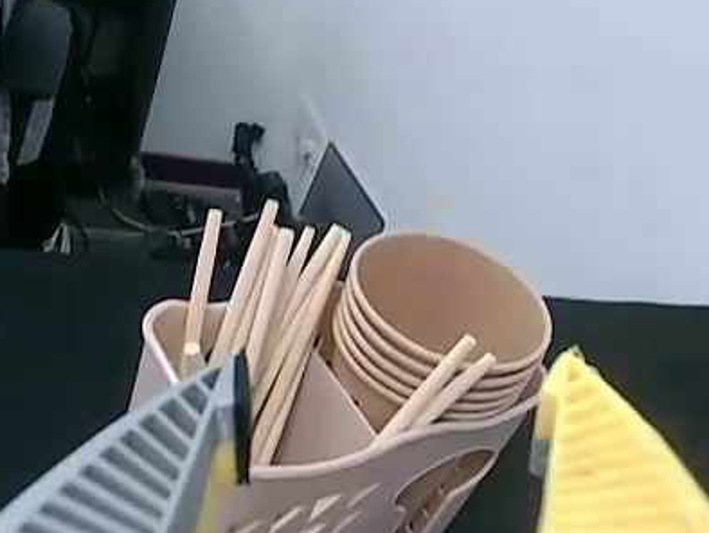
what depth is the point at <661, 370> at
657 mm
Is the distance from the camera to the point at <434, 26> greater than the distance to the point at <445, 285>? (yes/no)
Yes
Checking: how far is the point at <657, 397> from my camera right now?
628 mm
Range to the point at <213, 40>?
1481 mm
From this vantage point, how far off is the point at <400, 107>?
1172 mm
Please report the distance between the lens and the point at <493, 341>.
323 mm
